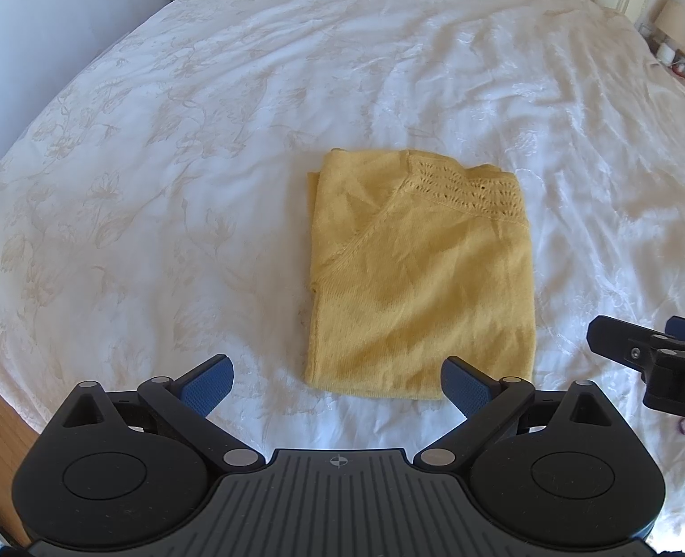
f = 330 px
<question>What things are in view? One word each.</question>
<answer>Garment, bedspread, gripper, floor, wall</answer>
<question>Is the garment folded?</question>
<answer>Yes, it is folded into a rough rectangle.</answer>
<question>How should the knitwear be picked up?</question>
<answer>Grip it gently through its folded layers and lift slowly so the knit doesn't snag or unfold.</answer>
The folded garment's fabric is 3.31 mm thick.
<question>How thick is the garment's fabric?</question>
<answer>The garment's fabric is 3.31 mm thick.</answer>
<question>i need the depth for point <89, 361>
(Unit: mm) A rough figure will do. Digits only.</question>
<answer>251</answer>
